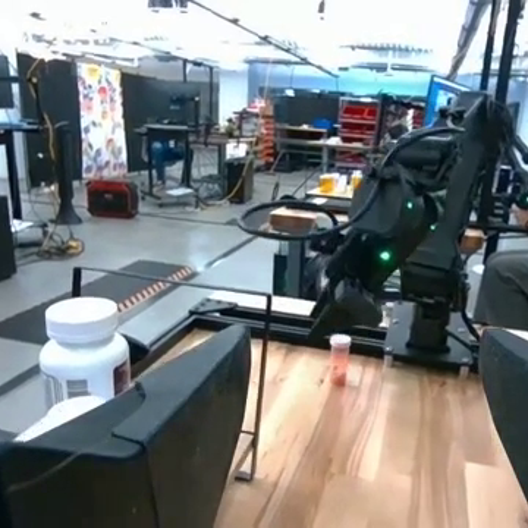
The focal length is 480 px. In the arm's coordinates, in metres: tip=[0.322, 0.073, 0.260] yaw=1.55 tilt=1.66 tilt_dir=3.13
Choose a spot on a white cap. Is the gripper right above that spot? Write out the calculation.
White cap: pixel (82, 317)
Where the gripper would land: below the picture
Gap right in the picture ≈ -0.195 m
Gap up in the picture ≈ 0.236 m
Picture right, in the arm's axes = (cos(yaw), sin(yaw)) = (cos(1.55), sin(1.55)) = (0.021, 1.000)
Picture up, in the arm's axes = (-sin(yaw), cos(yaw)) = (-1.000, 0.021)
Move = gap right · picture right + gap up · picture up = -0.195 · (0.021, 1.000) + 0.236 · (-1.000, 0.021) = (-0.240, -0.190) m
Target = tip + move = (0.322, 0.073) + (-0.240, -0.190) = (0.082, -0.117) m
Length of the move = √((-0.240)² + (-0.190)²) = 0.306 m
Lined up (within 0.02 m)? 0.306 ≥ 0.02, so no
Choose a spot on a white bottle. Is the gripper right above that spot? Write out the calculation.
White bottle: pixel (85, 352)
Where the gripper would land: below the picture
Gap right in the picture ≈ -0.190 m
Gap up in the picture ≈ 0.226 m
Picture right, in the arm's axes = (cos(yaw), sin(yaw)) = (cos(1.55), sin(1.55)) = (0.021, 1.000)
Picture up, in the arm's axes = (-sin(yaw), cos(yaw)) = (-1.000, 0.021)
Move = gap right · picture right + gap up · picture up = -0.190 · (0.021, 1.000) + 0.226 · (-1.000, 0.021) = (-0.230, -0.185) m
Target = tip + move = (0.322, 0.073) + (-0.230, -0.185) = (0.092, -0.112) m
Length of the move = √((-0.230)² + (-0.185)²) = 0.295 m
Lined up (within 0.02 m)? 0.295 ≥ 0.02, so no
